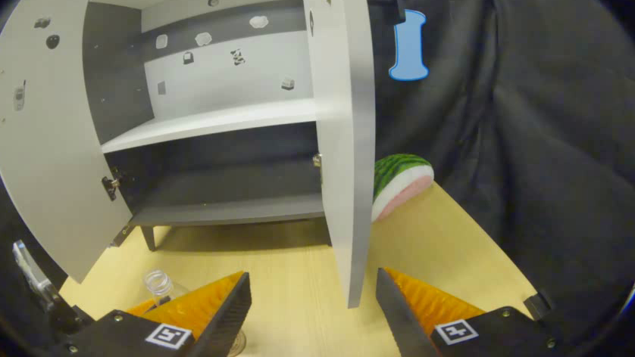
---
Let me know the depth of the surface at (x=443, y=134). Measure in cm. I'd estimate 79.7 cm.
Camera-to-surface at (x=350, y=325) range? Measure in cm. That's 36.4 cm.
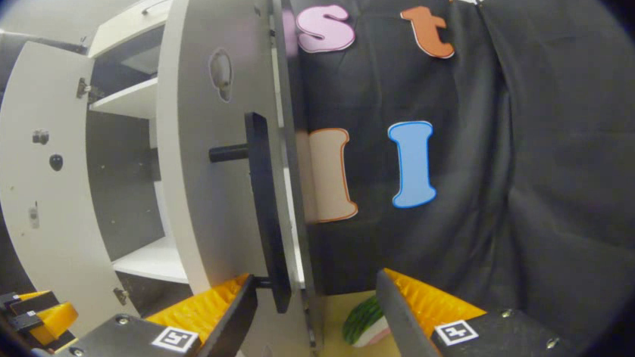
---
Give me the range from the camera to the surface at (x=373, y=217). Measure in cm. That's 72.7 cm.
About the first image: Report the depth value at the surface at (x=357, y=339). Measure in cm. It's about 33.5 cm away.
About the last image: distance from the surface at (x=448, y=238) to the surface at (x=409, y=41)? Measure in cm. Straight line: 75.6 cm.
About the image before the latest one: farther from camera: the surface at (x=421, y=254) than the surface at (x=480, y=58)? no
